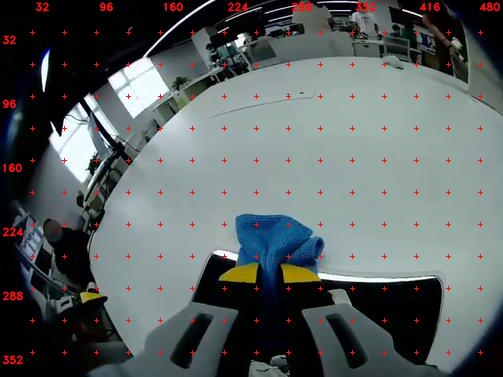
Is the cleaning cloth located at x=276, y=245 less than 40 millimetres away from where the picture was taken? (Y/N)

N

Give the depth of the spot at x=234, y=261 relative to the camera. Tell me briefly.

It's 142 millimetres away.

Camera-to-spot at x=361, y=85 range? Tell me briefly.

Depth: 288 millimetres.

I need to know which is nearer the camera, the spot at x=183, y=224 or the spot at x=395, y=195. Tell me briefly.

The spot at x=395, y=195, by the look of it.

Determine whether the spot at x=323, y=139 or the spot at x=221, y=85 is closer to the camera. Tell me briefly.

Going with the spot at x=323, y=139.

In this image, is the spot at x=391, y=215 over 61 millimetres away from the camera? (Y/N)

Y

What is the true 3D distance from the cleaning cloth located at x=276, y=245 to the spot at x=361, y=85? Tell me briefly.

Looks like 422 millimetres.

